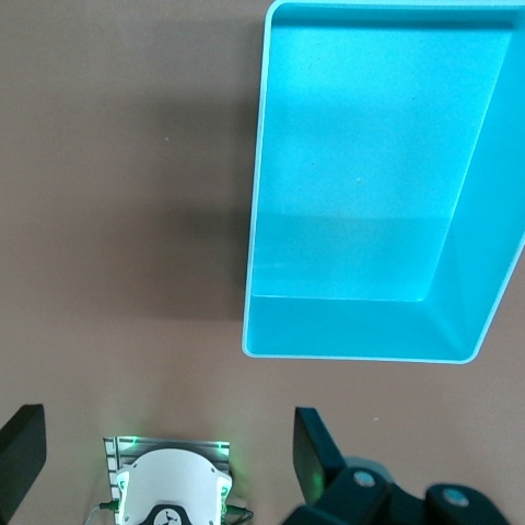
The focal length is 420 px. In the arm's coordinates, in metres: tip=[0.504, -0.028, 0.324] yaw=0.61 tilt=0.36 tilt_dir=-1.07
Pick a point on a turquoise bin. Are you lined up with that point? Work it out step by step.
Turquoise bin: at (401, 164)
Spot straight below the gripper: (200, 181)
Gap right in the picture ≈ 0.210 m
Gap up in the picture ≈ 0.019 m
Picture right, in the arm's axes = (cos(yaw), sin(yaw)) = (cos(0.61), sin(0.61)) = (0.820, 0.573)
Picture up, in the arm's axes = (-sin(yaw), cos(yaw)) = (-0.573, 0.820)
Move = gap right × picture right + gap up × picture up = 0.210 × (0.820, 0.573) + 0.019 × (-0.573, 0.820) = (0.161, 0.136) m
Target = tip + move = (0.504, -0.028) + (0.161, 0.136) = (0.665, 0.108) m
Length of the move = √(0.161² + 0.136²) = 0.211 m
Lined up (within 0.02 m)? 0.211 ≥ 0.02, so no
